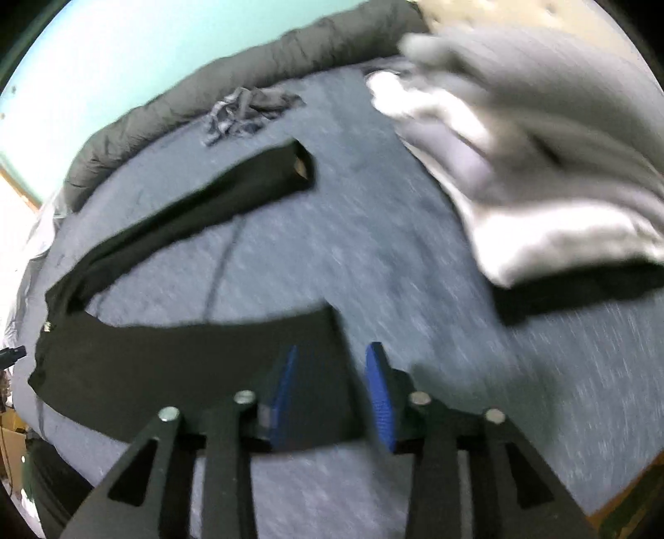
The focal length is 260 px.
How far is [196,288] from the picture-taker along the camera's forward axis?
0.30 meters

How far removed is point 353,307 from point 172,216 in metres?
0.36

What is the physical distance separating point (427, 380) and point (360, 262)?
0.12 m

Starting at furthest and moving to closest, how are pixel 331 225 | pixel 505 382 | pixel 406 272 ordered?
pixel 331 225 > pixel 406 272 > pixel 505 382

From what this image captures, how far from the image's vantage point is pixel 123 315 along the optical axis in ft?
1.06

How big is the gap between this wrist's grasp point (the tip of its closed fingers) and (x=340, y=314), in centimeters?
8.7

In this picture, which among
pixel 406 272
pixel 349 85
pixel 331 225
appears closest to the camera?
pixel 406 272

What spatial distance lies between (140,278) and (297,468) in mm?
393

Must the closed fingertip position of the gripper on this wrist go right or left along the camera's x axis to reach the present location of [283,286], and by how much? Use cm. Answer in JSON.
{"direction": "left", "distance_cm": 4.9}

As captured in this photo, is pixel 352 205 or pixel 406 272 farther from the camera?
pixel 352 205

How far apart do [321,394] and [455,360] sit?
0.11 m

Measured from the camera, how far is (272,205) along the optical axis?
33.1 centimetres

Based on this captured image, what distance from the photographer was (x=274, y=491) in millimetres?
150

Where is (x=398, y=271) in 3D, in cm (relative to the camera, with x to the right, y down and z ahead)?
(6.1, -0.7, 21.8)

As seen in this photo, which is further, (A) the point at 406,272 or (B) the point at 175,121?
(B) the point at 175,121

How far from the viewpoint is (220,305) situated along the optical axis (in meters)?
0.27

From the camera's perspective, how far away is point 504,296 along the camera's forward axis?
0.17 meters

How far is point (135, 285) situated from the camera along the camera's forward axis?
1.133 ft

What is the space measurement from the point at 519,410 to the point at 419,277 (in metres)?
0.14

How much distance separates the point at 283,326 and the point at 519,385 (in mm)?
211

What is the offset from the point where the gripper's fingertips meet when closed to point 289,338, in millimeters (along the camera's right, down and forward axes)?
(-37, 16, 89)

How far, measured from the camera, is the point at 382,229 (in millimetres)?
249

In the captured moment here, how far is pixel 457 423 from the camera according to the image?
0.213 ft

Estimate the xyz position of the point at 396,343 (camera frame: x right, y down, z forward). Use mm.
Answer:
(51, 49, 185)

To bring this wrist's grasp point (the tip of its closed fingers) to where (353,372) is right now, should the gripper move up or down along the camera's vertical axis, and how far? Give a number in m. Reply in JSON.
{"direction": "down", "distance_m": 0.036}

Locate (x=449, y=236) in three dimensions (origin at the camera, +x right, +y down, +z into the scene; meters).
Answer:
(0.113, -0.041, 0.218)

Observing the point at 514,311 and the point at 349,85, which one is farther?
the point at 349,85
